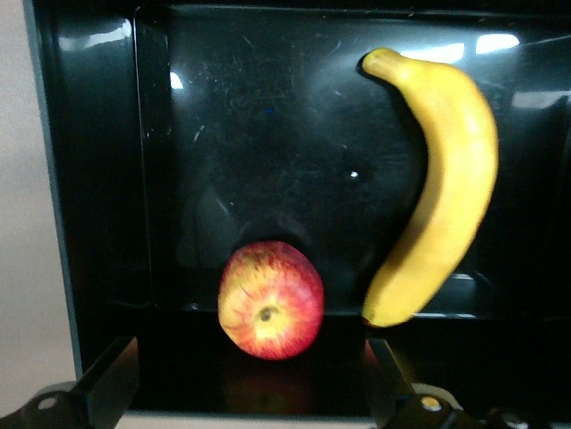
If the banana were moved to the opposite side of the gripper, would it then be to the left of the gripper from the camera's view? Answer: yes
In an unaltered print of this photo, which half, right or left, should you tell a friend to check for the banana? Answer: right
